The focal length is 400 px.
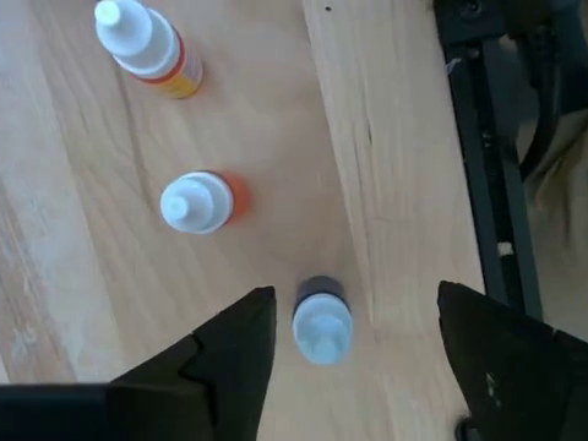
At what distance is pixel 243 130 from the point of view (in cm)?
13.5

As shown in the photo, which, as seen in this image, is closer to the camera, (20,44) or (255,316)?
(255,316)

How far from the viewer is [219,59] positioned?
13.3 centimetres

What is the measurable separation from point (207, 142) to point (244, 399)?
0.088 m

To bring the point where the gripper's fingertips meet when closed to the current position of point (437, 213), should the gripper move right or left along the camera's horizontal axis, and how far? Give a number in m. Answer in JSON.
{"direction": "right", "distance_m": 0.033}

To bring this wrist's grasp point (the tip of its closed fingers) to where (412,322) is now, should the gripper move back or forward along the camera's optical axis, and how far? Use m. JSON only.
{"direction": "forward", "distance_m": 0.031}

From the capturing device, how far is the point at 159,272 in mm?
143

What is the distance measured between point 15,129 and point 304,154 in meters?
0.099

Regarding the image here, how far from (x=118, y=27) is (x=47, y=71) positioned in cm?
6.2

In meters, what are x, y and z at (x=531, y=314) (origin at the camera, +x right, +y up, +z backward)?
(0.085, -0.034, -0.137)

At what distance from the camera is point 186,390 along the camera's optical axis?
54 mm

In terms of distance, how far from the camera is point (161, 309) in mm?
144

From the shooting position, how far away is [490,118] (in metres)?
0.131

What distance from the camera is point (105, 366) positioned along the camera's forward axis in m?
0.148

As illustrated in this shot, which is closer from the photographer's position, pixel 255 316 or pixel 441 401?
pixel 255 316

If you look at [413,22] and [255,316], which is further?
[413,22]

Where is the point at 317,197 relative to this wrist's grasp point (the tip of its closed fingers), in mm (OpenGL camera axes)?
(-8, 28, -28)

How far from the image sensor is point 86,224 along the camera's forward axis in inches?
5.60

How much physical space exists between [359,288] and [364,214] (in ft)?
0.086

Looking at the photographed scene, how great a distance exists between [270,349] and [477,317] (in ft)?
0.159

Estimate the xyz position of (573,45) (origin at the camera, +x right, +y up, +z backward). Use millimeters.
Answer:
(73, 46, -99)

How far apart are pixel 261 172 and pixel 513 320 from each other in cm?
8.9

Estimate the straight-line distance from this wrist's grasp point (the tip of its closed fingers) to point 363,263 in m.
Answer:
0.031

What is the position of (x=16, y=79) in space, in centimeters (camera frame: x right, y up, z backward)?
(-9.3, 4.7, -13.8)

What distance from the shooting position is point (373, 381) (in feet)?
0.469
